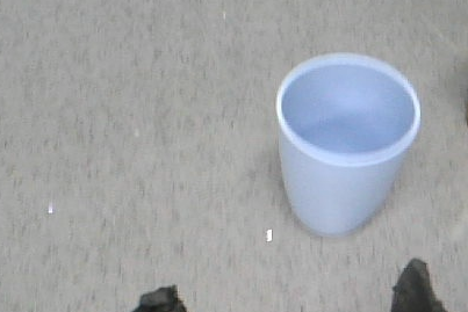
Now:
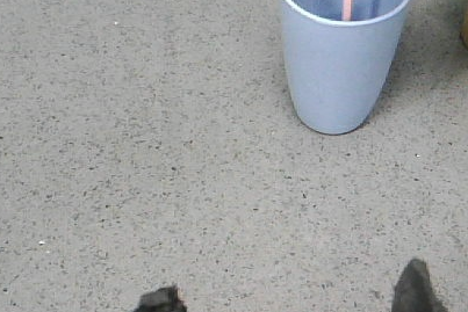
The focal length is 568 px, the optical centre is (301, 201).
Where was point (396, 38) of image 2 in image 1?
[400, 160]
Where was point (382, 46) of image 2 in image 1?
[386, 171]
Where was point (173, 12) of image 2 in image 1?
[167, 91]
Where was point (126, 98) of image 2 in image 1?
[116, 194]
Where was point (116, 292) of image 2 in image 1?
out of view
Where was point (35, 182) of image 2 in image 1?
[19, 297]
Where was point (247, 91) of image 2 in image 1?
[244, 185]
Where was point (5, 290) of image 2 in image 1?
out of view
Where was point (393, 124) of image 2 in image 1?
[395, 225]
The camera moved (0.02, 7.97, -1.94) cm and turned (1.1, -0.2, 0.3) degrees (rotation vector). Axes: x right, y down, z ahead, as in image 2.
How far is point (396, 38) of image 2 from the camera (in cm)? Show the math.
Match in image 1: (400, 160)
Lens distortion: small
Corrected for the turn = (400, 160) rotated by (-1.1, 0.2, -0.3) degrees = (402, 170)
Parallax in y = 170 − 38 = 132 px
Pixels from centre = 170 − 201 = -31 px
Depth = (focal length × move down − pixels from centre × move ahead) ÷ parallax = (568 × 7.97 − (-31) × (-1.94)) ÷ 132 = (4526.96 − 60.14) ÷ 132 = 4466.82 ÷ 132 = 33.8 cm
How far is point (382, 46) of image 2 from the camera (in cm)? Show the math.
Match in image 1: (386, 171)
Lens distortion: small
Corrected for the turn = (386, 171) rotated by (-1.1, 0.2, -0.3) degrees = (388, 181)
Parallax in y = 181 − 46 = 135 px
Pixels from centre = 181 − 201 = -20 px
Depth = (focal length × move down − pixels from centre × move ahead) ÷ parallax = (568 × 7.97 − (-20) × (-1.94)) ÷ 135 = (4526.96 − 38.8) ÷ 135 = 4488.16 ÷ 135 = 33.2 cm
